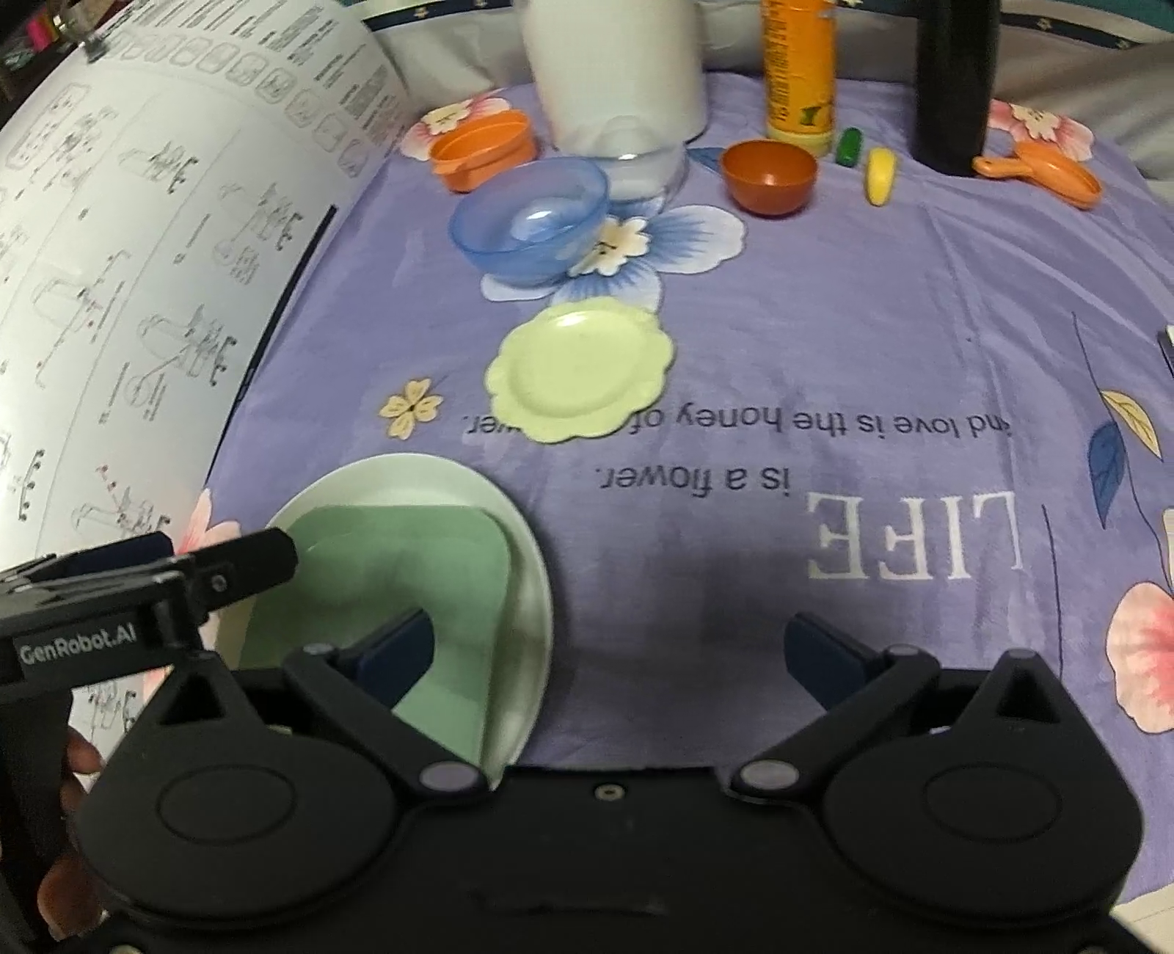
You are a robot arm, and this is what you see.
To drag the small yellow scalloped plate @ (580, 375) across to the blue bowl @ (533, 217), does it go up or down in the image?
Up
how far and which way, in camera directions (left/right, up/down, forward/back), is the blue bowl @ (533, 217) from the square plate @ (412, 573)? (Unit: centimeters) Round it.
Right 3 cm, up 24 cm and forward 14 cm
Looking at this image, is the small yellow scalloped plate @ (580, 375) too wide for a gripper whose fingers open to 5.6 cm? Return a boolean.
True
